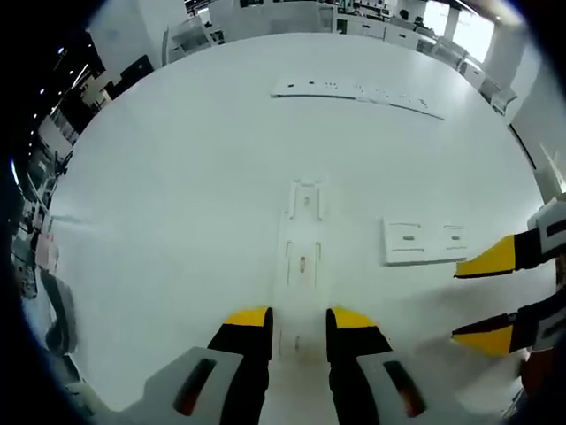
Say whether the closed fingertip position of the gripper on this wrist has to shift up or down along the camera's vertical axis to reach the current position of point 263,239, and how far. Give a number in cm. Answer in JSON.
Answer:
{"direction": "up", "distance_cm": 3.4}

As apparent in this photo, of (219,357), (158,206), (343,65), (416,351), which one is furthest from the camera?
(343,65)

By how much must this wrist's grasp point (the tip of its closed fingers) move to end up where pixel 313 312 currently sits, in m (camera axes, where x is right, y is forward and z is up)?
(0.015, 0.003, -0.019)

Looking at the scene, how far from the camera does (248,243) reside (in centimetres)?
15.1

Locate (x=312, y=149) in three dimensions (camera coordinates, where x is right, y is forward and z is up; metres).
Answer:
(0.017, 0.187, 0.073)

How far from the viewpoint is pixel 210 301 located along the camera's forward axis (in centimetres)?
13.2

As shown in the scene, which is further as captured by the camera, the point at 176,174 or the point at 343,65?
the point at 343,65

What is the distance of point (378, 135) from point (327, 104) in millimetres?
82

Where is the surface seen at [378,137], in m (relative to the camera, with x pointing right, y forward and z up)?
(0.098, 0.192, 0.097)

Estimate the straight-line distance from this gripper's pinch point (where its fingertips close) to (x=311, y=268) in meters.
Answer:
0.025

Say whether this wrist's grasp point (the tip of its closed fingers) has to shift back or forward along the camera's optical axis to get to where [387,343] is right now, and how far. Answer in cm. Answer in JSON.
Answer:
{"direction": "back", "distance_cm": 6.4}

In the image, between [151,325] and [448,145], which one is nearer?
[151,325]

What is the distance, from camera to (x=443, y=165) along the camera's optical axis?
0.576 feet

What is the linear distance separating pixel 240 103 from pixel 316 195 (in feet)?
0.645

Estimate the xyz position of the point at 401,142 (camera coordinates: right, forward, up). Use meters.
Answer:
(0.128, 0.189, 0.093)

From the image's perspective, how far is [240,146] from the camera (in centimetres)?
19.6

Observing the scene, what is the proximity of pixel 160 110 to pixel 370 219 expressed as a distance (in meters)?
0.444

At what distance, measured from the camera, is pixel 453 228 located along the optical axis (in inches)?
5.65

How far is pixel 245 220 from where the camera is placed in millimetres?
159

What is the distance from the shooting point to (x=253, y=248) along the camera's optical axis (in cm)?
14.9

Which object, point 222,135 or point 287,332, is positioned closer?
point 287,332

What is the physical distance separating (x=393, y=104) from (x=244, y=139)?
8.98 inches

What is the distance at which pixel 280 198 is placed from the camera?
6.52 inches

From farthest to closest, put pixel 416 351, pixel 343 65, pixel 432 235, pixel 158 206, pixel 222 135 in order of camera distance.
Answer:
pixel 343 65 > pixel 222 135 > pixel 158 206 > pixel 432 235 > pixel 416 351

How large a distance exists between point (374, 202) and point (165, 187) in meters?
0.229

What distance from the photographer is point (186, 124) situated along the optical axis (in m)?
0.229

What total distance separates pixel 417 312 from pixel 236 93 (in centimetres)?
37.6
